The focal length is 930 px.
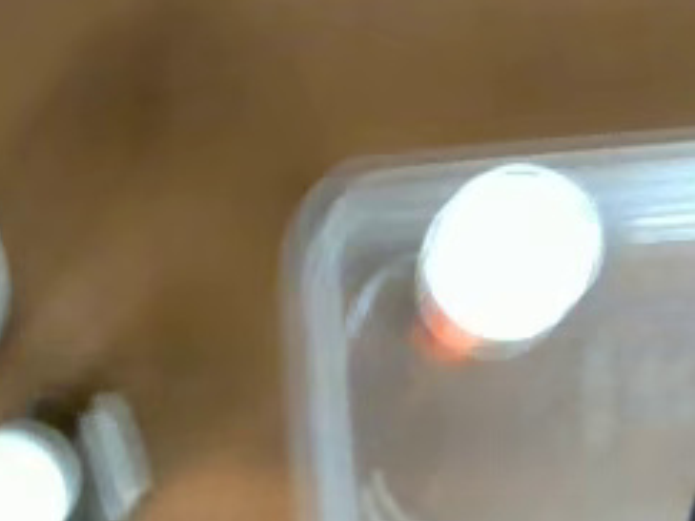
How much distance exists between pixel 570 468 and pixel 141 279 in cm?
17.1

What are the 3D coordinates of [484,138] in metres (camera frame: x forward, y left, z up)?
(0.360, -0.051, 0.047)

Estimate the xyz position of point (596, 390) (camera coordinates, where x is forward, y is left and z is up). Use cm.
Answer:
(34.8, -8.9, -4.7)

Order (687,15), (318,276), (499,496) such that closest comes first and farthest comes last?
(318,276) → (499,496) → (687,15)

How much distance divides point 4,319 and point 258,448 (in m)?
0.109

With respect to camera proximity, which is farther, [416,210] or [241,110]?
[241,110]

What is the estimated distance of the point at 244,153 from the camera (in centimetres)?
35.7

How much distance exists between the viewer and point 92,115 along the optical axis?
0.358 m

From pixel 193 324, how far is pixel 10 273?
74mm

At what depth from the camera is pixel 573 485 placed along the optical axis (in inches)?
13.53

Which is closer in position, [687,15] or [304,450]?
[304,450]

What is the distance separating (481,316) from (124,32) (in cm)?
22.1

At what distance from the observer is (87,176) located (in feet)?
1.163

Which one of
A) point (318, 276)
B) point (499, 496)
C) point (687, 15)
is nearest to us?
point (318, 276)

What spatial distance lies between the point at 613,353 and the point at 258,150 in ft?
0.496

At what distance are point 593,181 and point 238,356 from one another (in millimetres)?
148

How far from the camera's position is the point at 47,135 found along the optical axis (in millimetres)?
356

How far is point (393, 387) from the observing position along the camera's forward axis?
347mm

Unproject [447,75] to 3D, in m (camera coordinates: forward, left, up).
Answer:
(0.363, -0.038, 0.072)

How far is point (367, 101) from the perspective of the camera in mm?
361

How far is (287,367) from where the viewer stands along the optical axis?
346 mm

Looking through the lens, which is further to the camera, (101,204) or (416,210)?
(101,204)

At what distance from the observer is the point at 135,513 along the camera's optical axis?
33.8cm
